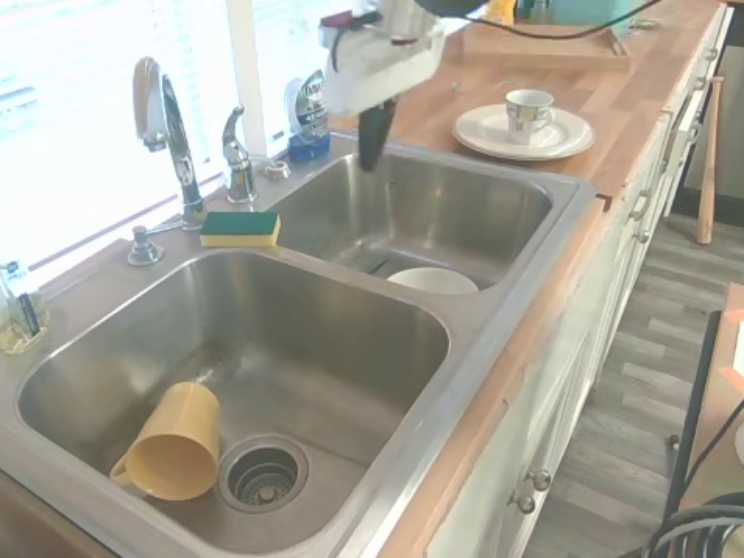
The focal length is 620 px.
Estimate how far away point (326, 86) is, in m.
0.626
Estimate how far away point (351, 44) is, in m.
0.603
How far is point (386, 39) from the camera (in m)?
0.631
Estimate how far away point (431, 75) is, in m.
0.753
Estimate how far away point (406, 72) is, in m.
0.696
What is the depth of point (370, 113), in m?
0.703
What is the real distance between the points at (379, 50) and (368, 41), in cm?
2.2
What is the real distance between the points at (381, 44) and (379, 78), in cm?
3.8
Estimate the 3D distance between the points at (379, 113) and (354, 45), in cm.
11.1
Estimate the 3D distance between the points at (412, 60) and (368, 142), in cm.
10.5
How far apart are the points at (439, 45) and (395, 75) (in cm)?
9.2
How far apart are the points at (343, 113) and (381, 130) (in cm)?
10.0
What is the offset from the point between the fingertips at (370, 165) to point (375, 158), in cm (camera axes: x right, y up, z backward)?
0.5, 0.6, 2.3
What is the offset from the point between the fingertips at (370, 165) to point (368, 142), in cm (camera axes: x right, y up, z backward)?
-0.3, 2.3, 3.2
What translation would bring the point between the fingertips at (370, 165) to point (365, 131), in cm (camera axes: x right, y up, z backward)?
-0.7, 3.5, 3.9
